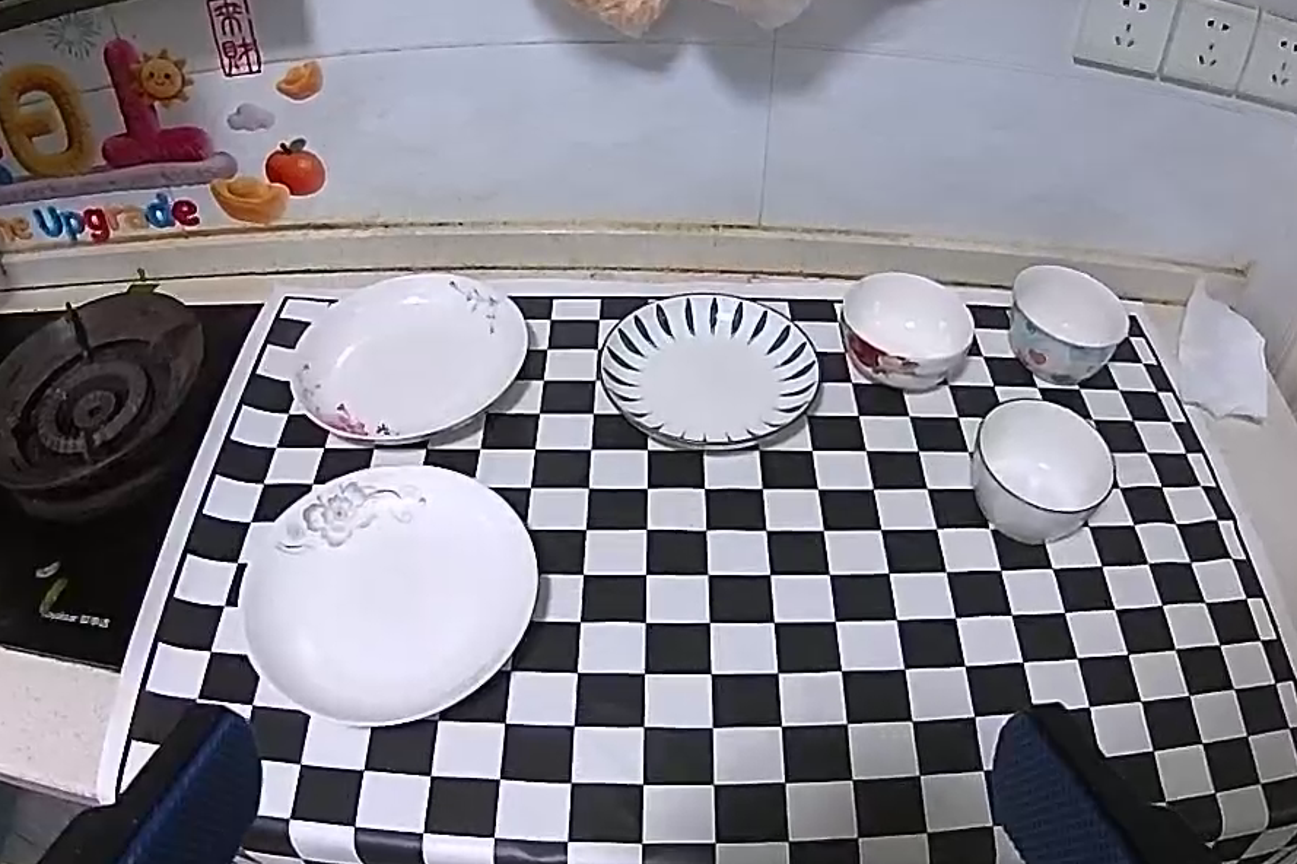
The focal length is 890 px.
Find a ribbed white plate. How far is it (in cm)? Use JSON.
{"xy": [702, 368], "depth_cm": 74.3}
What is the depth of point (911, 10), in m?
0.627
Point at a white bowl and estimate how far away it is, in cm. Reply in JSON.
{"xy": [1042, 466], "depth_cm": 60.4}
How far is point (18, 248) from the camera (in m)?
0.838
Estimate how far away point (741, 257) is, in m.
0.821
